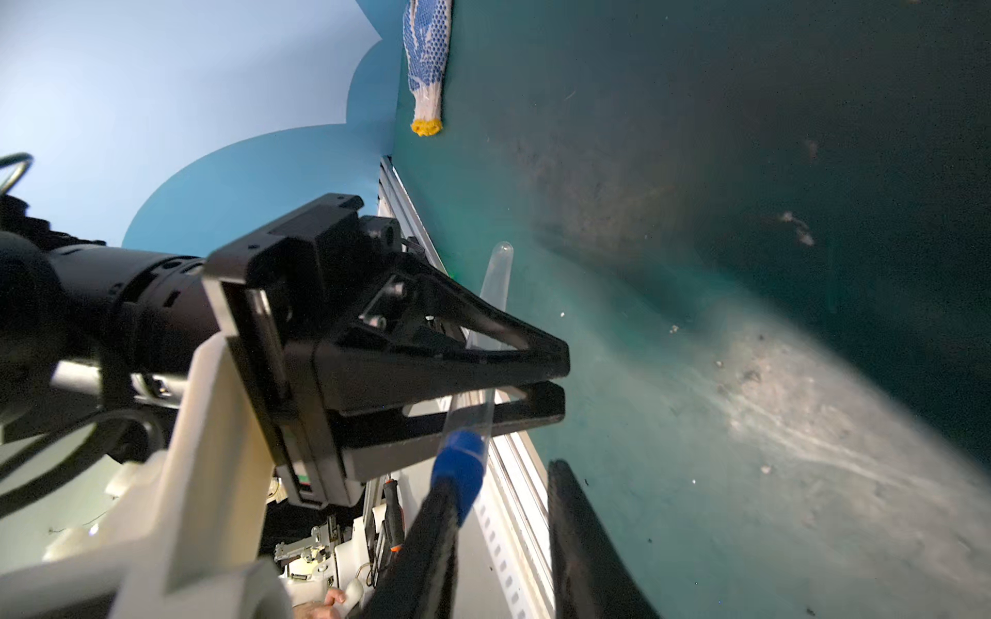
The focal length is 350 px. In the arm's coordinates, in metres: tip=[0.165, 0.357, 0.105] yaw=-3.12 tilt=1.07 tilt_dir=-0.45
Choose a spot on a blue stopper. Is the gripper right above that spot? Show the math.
Blue stopper: at (461, 456)
Spot straight below the gripper: (498, 487)
Gap right in the picture: about -0.003 m
Gap up in the picture: about 0.010 m
Picture right, in the arm's axes = (cos(yaw), sin(yaw)) = (cos(-3.12), sin(-3.12)) = (-1.000, -0.022)
Picture up, in the arm's axes = (-sin(yaw), cos(yaw)) = (0.022, -1.000)
Move = gap right * picture right + gap up * picture up = -0.003 * (-1.000, -0.022) + 0.010 * (0.022, -1.000) = (0.003, -0.010) m
Goal = tip + move = (0.165, 0.357) + (0.003, -0.010) = (0.168, 0.347) m
Distance to move = sqrt(0.003^2 + (-0.010)^2) = 0.010 m
Lined up (within 0.02 m)? 0.010 < 0.02, so yes
